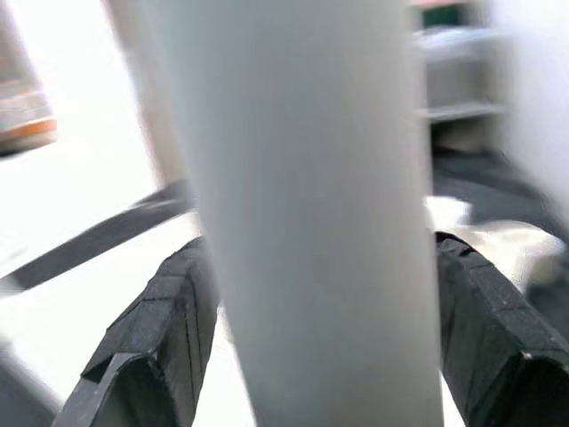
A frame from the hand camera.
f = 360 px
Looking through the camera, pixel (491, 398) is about 6 cm away.
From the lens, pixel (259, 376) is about 6 cm away.
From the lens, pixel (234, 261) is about 6 cm away.
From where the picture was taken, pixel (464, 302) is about 7 cm away.
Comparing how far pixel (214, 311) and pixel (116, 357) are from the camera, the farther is pixel (214, 311).
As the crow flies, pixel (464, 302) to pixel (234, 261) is 5 cm.
